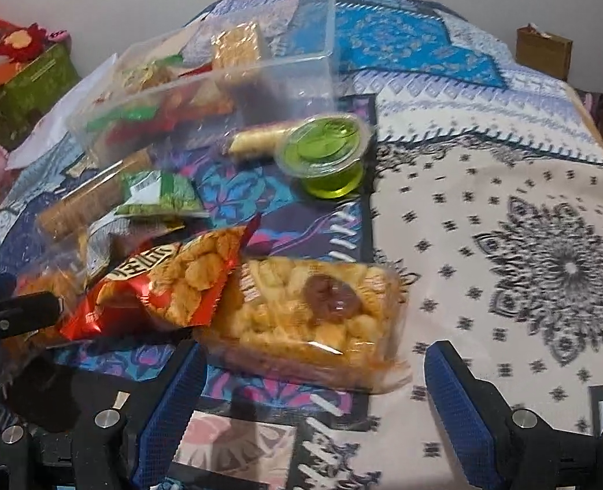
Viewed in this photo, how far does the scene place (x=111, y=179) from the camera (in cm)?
24.8

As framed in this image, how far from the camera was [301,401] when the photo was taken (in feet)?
0.440

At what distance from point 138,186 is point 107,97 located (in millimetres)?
142

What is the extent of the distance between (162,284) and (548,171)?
9.27 inches

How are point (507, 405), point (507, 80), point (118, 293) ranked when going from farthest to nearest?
point (507, 80)
point (118, 293)
point (507, 405)

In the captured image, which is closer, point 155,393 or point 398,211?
point 155,393

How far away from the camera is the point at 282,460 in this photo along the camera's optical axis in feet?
0.383

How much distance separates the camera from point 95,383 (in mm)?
151

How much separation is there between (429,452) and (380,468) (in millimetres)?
19

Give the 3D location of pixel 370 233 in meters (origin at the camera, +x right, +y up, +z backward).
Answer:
(0.037, 0.006, -0.191)

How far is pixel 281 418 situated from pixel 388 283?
6.9 cm

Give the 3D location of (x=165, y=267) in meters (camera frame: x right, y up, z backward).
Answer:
(-0.056, -0.009, -0.140)

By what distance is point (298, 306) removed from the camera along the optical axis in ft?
0.445

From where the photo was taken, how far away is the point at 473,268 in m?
0.156

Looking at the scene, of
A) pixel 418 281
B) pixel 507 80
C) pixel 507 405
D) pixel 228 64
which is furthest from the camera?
pixel 507 80

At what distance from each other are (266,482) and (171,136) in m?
0.282

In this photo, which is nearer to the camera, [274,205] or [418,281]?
[418,281]

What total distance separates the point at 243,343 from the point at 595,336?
15.9 cm

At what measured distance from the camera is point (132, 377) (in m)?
0.150

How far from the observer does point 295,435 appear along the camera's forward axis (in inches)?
4.89

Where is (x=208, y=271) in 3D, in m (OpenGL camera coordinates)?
(-0.038, -0.011, -0.143)

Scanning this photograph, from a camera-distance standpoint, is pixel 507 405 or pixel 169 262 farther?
pixel 169 262

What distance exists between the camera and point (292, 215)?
21.5 centimetres
